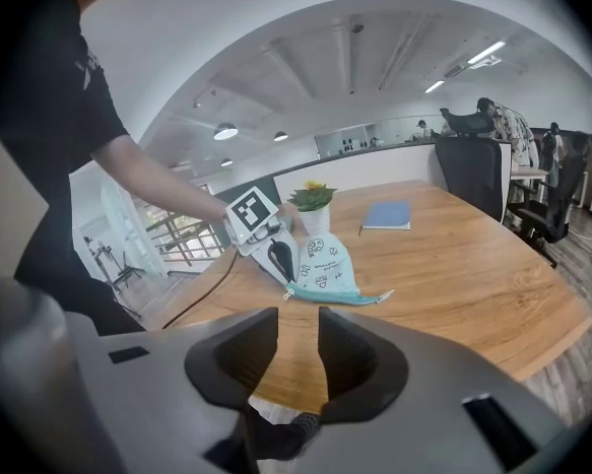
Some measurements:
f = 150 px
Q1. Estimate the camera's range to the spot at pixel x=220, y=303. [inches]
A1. 13.8

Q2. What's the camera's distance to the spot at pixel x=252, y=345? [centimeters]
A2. 7.8

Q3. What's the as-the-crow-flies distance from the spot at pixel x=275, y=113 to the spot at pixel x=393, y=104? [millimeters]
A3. 4084

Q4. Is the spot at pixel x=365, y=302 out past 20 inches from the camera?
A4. no

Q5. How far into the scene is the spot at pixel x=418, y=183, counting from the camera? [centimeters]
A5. 69.7

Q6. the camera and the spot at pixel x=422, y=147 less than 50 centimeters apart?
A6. no

